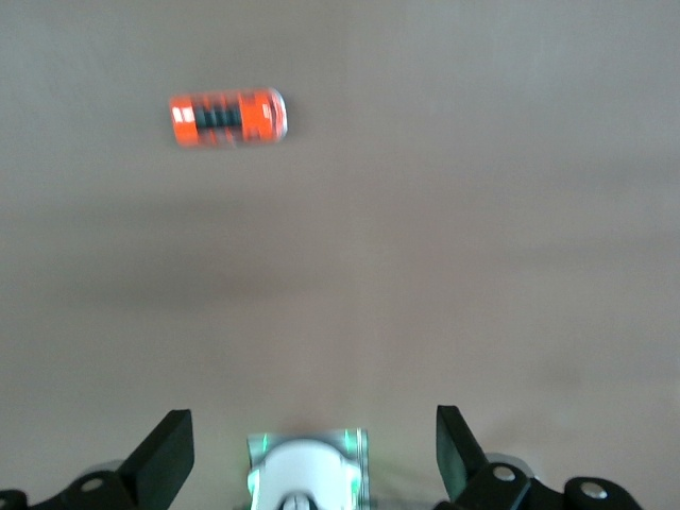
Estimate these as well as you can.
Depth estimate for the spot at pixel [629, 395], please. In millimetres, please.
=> 654 millimetres
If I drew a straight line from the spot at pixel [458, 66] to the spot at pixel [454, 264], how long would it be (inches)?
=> 9.7 inches
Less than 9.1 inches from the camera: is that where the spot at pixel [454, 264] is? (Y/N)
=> N
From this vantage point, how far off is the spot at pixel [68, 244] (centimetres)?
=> 53.7 centimetres
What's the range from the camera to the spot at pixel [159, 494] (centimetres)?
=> 12.4 centimetres
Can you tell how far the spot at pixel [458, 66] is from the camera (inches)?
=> 18.7 inches
